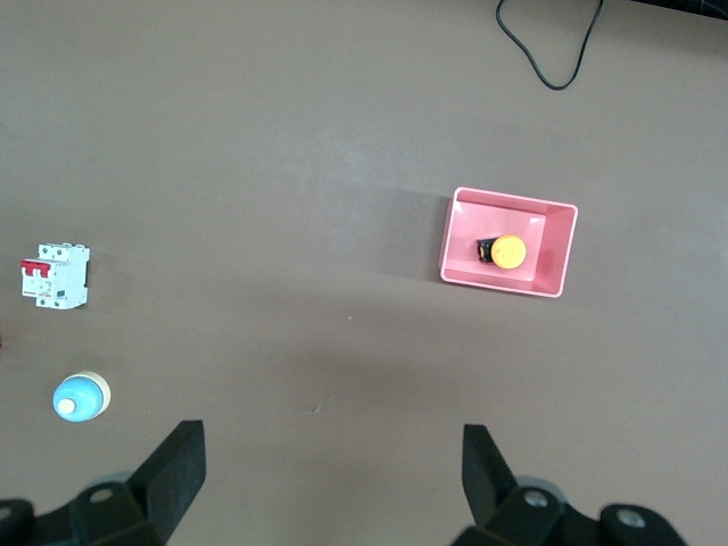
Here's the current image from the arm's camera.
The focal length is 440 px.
The distance from the camera to pixel (295, 479) is 612 millimeters.
The depth of pixel (484, 247) is 539 millimeters.
From the lens, pixel (258, 447) is about 607 millimeters away.
The camera sees pixel (489, 118) at a depth of 559 millimeters.
